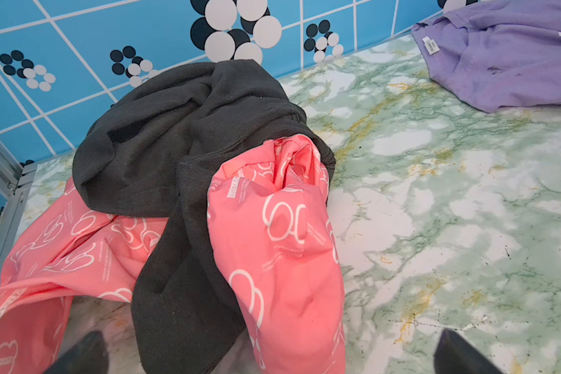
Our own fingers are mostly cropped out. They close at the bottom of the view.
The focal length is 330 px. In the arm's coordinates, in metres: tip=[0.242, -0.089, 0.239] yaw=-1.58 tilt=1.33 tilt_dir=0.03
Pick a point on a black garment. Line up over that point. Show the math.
Black garment: at (152, 153)
Going straight down, the gripper lands: below the image
Gap right in the image ≈ -0.142 m
Gap up in the image ≈ 0.245 m
Image right, in the arm's axes = (cos(yaw), sin(yaw)) = (cos(-1.58), sin(-1.58)) = (-0.009, -1.000)
Image up, in the arm's axes = (-sin(yaw), cos(yaw)) = (1.000, -0.009)
Move = gap right * image right + gap up * image up = -0.142 * (-0.009, -1.000) + 0.245 * (1.000, -0.009) = (0.246, 0.140) m
Goal = tip + move = (0.242, -0.089) + (0.246, 0.140) = (0.488, 0.051) m
Length of the move = sqrt(0.246^2 + 0.140^2) = 0.283 m
Lined up to begin with (within 0.02 m)? 0.283 >= 0.02, so no
